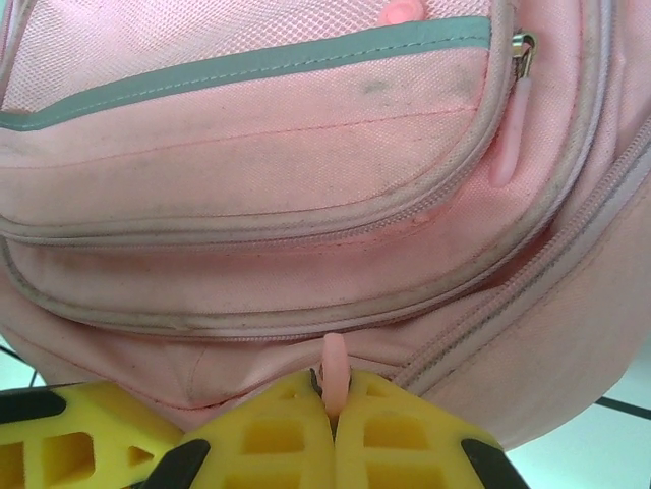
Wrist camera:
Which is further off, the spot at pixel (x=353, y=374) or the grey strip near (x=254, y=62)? The grey strip near (x=254, y=62) sits farther back.
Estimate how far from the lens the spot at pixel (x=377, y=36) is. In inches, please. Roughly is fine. That's 4 in.
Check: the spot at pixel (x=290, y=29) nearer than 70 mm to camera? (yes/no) no
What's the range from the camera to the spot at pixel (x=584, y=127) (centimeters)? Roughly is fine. It's 10 cm away.
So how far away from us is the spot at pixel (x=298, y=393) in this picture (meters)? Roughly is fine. It's 0.08 m away.
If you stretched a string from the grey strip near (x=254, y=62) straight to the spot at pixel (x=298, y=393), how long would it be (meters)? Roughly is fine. Looks like 0.10 m.
